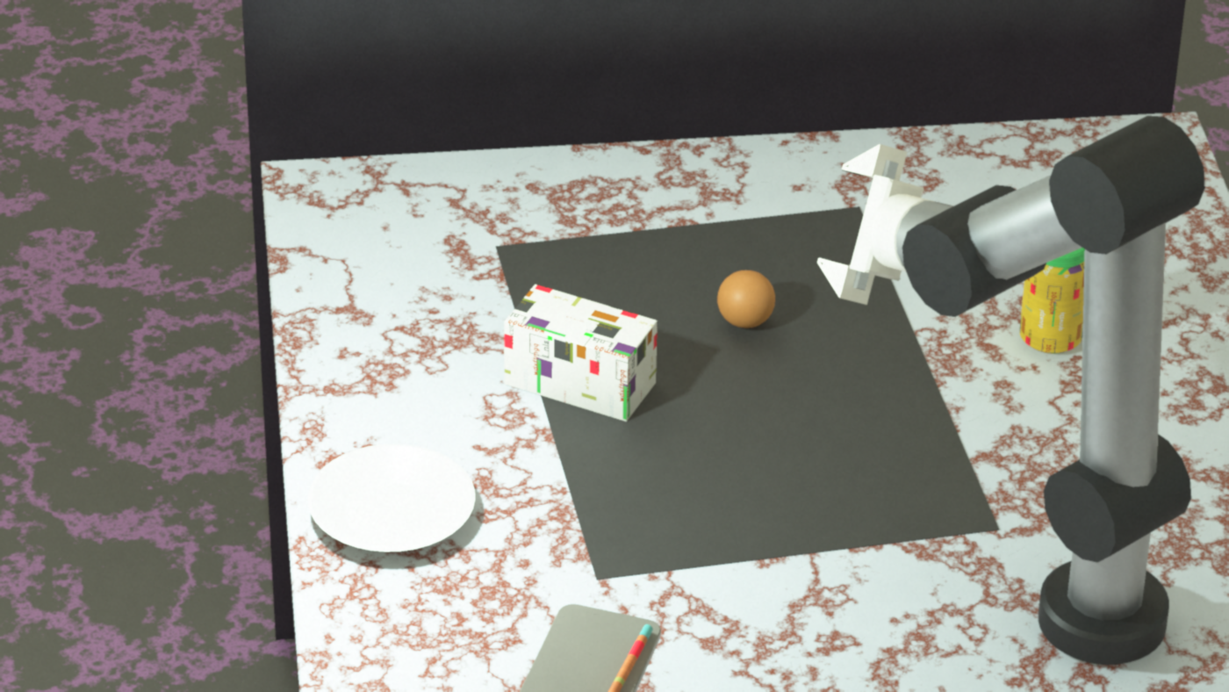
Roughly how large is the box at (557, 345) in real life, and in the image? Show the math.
True size ~ 15.1 cm
Edge pixels: (504, 329), (655, 375)
Size in pixels = sqrt((655 - 504)**2 + (375 - 329)**2) = 158 px
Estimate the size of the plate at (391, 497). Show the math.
True size ~ 15.3 cm
Edge pixels: (308, 497), (474, 497)
Size in pixels = 474 - 308 = 166 px
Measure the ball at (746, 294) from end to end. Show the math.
True size ~ 5.5 cm
Edge pixels: (746, 270), (746, 327)
Size in pixels = 327 - 270 = 57 px
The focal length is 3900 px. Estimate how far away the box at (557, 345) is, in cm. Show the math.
Depth = focal length * true size / size in pixels = 3900 * 15.1 / 158 = 372.7 cm
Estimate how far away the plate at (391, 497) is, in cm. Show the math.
Depth = focal length * true size / size in pixels = 3900 * 15.3 / 166 = 359.5 cm
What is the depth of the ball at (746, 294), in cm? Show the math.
Depth = focal length * true size / size in pixels = 3900 * 5.5 / 57 = 376.3 cm
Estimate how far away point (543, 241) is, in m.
3.947
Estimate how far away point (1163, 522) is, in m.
3.402
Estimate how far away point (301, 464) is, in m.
3.664
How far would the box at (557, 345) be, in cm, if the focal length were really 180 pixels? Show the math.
Depth = focal length * true size / size in pixels = 180 * 15.1 / 158 = 17.2 cm
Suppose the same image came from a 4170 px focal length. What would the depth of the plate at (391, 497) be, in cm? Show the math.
Depth = focal length * true size / size in pixels = 4170 * 15.3 / 166 = 384.3 cm
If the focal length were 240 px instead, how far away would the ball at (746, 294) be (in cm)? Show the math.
Depth = focal length * true size / size in pixels = 240 * 5.5 / 57 = 23.2 cm
